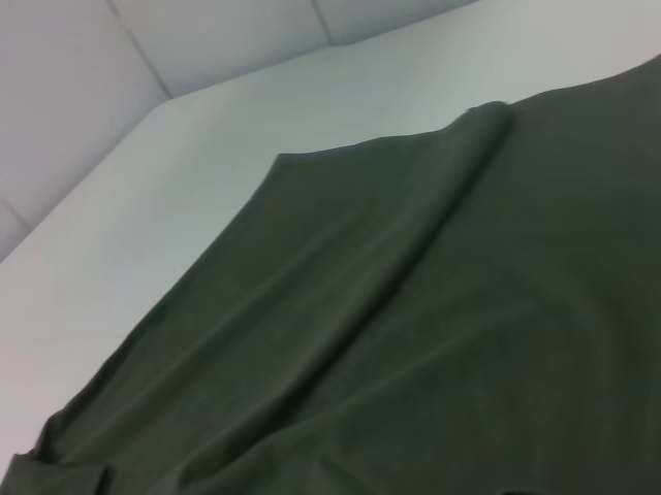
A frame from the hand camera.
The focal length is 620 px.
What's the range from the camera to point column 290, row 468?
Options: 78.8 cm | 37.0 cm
37.0 cm
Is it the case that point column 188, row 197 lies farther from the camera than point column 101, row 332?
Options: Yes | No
Yes
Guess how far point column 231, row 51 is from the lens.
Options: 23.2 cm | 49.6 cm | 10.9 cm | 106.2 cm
106.2 cm
